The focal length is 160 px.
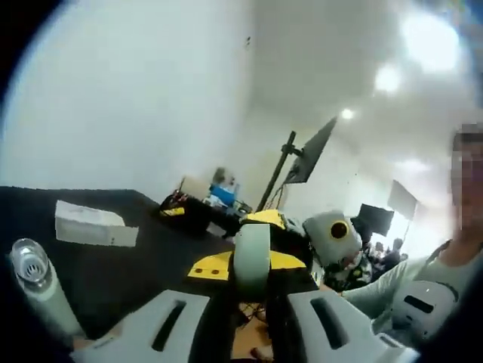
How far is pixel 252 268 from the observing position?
0.088m

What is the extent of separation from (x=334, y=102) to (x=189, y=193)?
2053mm

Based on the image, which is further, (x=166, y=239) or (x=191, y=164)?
(x=191, y=164)

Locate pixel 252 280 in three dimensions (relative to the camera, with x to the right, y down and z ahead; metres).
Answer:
(0.005, 0.061, 0.086)

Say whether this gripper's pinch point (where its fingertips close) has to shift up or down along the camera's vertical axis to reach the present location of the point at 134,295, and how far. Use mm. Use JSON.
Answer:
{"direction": "down", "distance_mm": 168}

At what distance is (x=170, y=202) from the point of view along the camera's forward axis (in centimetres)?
67.3

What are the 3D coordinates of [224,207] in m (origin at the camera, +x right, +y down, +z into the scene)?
(-0.182, 0.244, 1.497)

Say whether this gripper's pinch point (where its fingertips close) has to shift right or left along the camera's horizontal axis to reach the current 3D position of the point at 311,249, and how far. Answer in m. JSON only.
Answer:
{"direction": "right", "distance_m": 0.094}

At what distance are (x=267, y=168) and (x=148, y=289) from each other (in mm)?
2299

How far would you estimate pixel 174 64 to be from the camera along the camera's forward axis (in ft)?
1.932

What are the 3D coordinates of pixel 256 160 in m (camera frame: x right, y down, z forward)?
(0.181, -0.322, 2.428)

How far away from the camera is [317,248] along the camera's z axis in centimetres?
18.3

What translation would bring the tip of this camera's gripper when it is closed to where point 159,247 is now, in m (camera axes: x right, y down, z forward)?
(-0.259, 0.150, 0.290)

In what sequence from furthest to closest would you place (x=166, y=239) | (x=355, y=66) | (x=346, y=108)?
(x=346, y=108), (x=355, y=66), (x=166, y=239)

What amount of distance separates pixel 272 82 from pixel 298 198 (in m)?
1.776

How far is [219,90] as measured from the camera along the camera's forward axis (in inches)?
47.54

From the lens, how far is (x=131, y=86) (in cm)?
44.7

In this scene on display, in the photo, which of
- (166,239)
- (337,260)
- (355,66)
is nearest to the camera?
(337,260)

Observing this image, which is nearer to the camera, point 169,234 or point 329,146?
point 169,234

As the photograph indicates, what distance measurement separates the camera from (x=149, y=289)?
0.761 ft

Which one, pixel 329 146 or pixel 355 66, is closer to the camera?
pixel 355 66

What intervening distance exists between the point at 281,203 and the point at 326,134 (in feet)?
6.157

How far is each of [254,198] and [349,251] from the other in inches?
89.85

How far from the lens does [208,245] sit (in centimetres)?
59.8

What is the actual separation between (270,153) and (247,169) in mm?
430

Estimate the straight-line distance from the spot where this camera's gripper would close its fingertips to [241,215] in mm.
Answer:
1337

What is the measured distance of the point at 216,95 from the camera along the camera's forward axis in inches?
47.86
